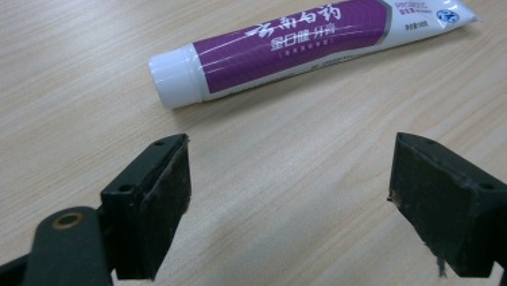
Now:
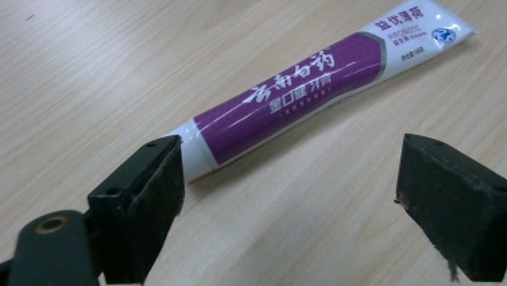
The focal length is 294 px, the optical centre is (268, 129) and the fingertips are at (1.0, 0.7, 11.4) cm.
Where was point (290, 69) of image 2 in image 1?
[297, 14]
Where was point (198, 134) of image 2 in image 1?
[196, 58]
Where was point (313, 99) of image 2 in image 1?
[314, 47]
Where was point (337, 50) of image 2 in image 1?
[345, 6]
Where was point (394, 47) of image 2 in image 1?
[399, 16]
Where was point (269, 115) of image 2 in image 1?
[269, 52]
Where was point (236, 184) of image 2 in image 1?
[224, 120]
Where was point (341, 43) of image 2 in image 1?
[350, 2]
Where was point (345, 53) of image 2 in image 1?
[353, 10]
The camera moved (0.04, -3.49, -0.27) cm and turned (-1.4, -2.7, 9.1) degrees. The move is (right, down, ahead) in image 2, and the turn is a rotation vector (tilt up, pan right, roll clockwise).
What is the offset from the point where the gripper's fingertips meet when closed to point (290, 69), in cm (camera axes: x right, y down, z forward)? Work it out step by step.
Same point in image 1: (297, 14)
Lens distortion: small
Corrected for the turn = (297, 14) rotated by (1.4, 2.7, -9.1) degrees = (292, 1)
Parallax in y = 1 - 69 = -68 px
Pixels from centre = 1 - 129 = -128 px
Depth = (focal length * move down - pixels from centre * move ahead) / parallax = (294 * (-3.49) - (-128) * (-0.27)) / (-68) = (-1026.06 - 34.56) / (-68) = -1060.62 / (-68) = 15.6 cm
Right of the camera = (x - centre x) * depth / focal length = (290 - 268) * 15.6 / 294 = 1.2 cm
Down from the camera = (y - centre y) * depth / focal length = (69 - 129) * 15.6 / 294 = -3.2 cm
From the fingertips = (right, down, depth) - fingertips = (1.2, -3.2, 15.6) - (1.0, 0.7, 11.4) = (0.2, -3.9, 4.2) cm
Between the fingers? no
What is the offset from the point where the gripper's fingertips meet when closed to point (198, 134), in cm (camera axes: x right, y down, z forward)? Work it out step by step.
Same point in image 1: (196, 58)
Lens distortion: small
Corrected for the turn = (196, 58) rotated by (1.4, 2.7, -9.1) degrees = (199, 62)
Parallax in y = 62 - 134 = -72 px
Pixels from centre = 62 - 129 = -67 px
Depth = (focal length * move down - pixels from centre * move ahead) / parallax = (294 * (-3.49) - (-67) * (-0.27)) / (-72) = (-1026.06 - 18.09) / (-72) = -1044.15 / (-72) = 14.5 cm
Right of the camera = (x - centre x) * depth / focal length = (198 - 268) * 14.5 / 294 = -3.5 cm
Down from the camera = (y - centre y) * depth / focal length = (134 - 129) * 14.5 / 294 = 0.2 cm
From the fingertips = (right, down, depth) - fingertips = (-3.5, 0.2, 14.5) - (1.0, 0.7, 11.4) = (-4.5, -0.5, 3.1) cm
Between the fingers? no
